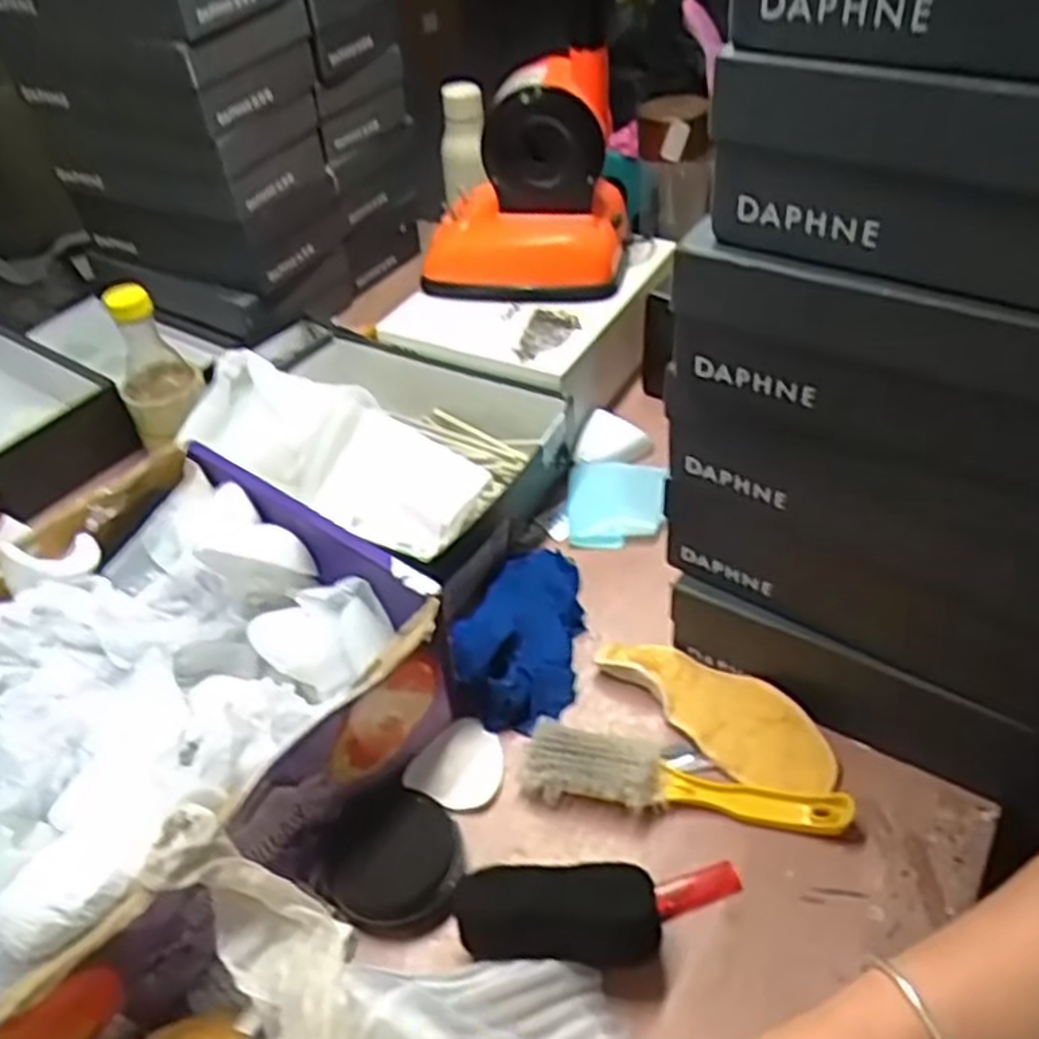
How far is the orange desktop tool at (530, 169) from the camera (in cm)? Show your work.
Opposite edges: (549, 54), (549, 302)
Real span across the line of sight ≈ 25.6 cm
Apparent span = 302 - 54 = 248 px
Focal length ≈ 900 px
Distance = focal length × real span / apparent span = 900 × 25.6 / 248 = 92.9 cm
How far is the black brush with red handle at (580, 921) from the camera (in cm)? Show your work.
Opposite edges: (454, 893), (741, 890)
Real span across the line of sight ≈ 18.5 cm
Apparent span = √((741 - 454)² + (893 - 890)²) = 287 px
Distance = focal length × real span / apparent span = 900 × 18.5 / 287 = 58.0 cm
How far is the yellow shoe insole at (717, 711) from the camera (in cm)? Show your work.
Opposite edges: (647, 645), (825, 795)
Real span across the line of sight ≈ 18.1 cm
Apparent span = √((825 - 647)² + (795 - 645)²) = 233 px
Distance = focal length × real span / apparent span = 900 × 18.1 / 233 = 69.9 cm
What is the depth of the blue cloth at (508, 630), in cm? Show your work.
Opposite edges: (526, 552), (526, 735)
Real span across the line of sight ≈ 15.5 cm
Apparent span = 735 - 552 = 183 px
Distance = focal length × real span / apparent span = 900 × 15.5 / 183 = 76.2 cm
